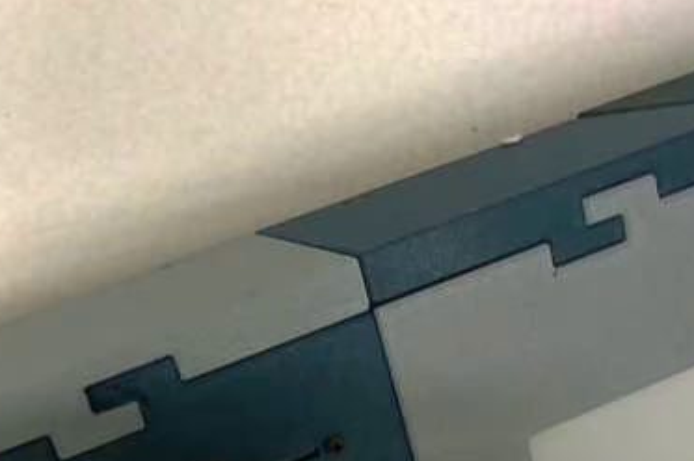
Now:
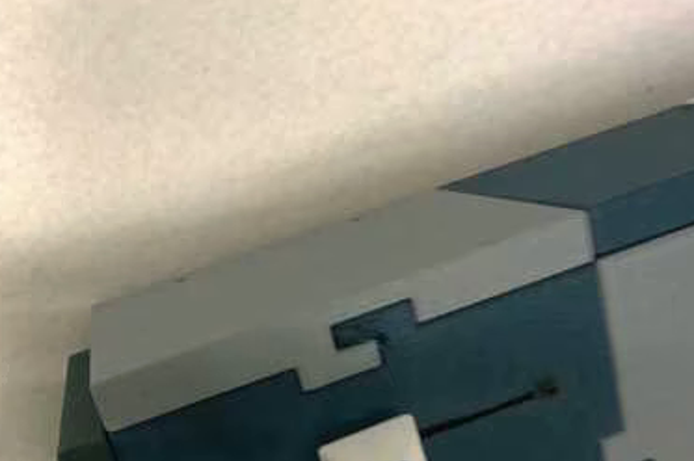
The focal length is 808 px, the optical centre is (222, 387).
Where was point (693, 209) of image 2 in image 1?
[472, 253]
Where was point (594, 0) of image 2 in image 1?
[411, 41]
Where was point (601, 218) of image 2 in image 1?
[374, 265]
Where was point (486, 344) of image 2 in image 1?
[262, 401]
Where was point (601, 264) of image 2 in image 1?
[379, 313]
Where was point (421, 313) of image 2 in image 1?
[185, 370]
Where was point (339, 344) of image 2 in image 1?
[96, 407]
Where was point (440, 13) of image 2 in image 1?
[253, 55]
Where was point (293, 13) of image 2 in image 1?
[97, 55]
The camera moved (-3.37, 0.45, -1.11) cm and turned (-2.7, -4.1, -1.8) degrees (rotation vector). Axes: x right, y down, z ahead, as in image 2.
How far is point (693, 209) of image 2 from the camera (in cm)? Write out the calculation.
Same point in image 1: (472, 253)
Lens distortion: small
Without the rotation = (472, 253) rotated by (2.7, 4.1, 1.8) degrees = (544, 219)
Disparity in x = 544 − 693 = -149 px
Pixels from centre = 544 − 222 = 322 px
Depth = (focal length × move right − pixels from centre × move ahead) ÷ disparity = (808 × (-3.37) − 322 × (-1.11)) ÷ (-149) = (-2722.96 − (-357.42)) ÷ (-149) = -2365.54 ÷ (-149) = 15.9 cm
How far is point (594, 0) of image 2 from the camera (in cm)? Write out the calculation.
Same point in image 1: (411, 41)
Lens distortion: small
Without the rotation = (411, 41) rotated by (2.7, 4.1, 1.8) degrees = (490, -5)
Disparity in x = 490 − 594 = -104 px
Pixels from centre = 490 − 222 = 268 px
Depth = (focal length × move right − pixels from centre × move ahead) ÷ disparity = (808 × (-3.37) − 268 × (-1.11)) ÷ (-104) = (-2722.96 − (-297.48)) ÷ (-104) = -2425.48 ÷ (-104) = 23.3 cm
